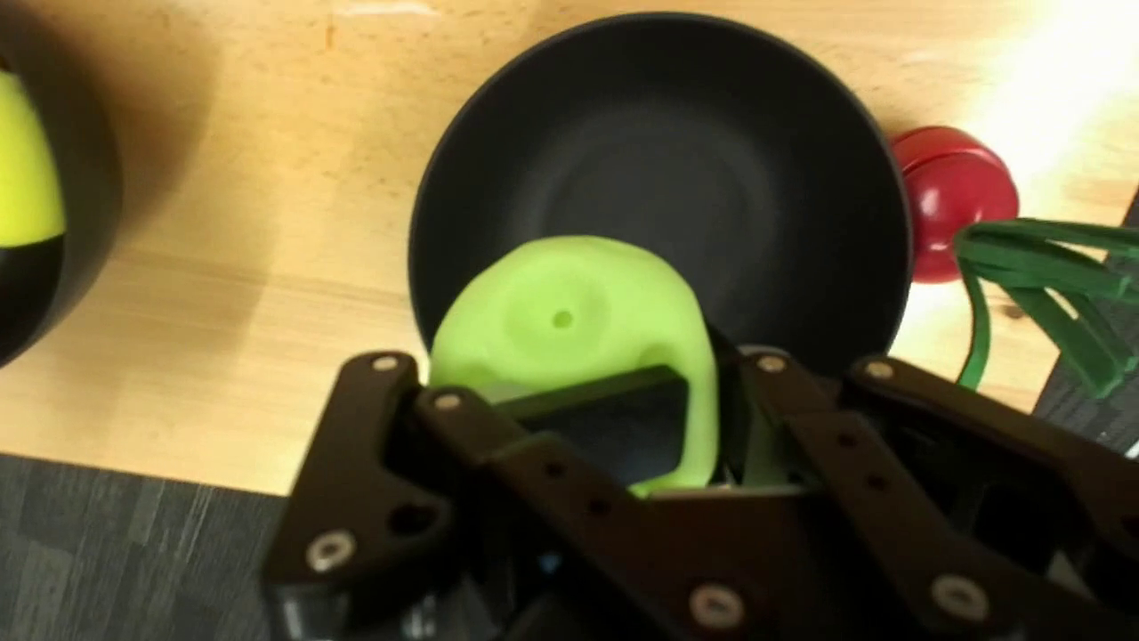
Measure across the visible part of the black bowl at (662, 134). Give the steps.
True size ≈ 16.3 cm
Edges: (426, 171), (906, 204)
Size in the image = √((906 - 426)² + (204 - 171)²) = 481 px
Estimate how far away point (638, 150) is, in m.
0.273
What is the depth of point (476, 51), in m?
0.275
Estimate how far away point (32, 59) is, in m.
0.224
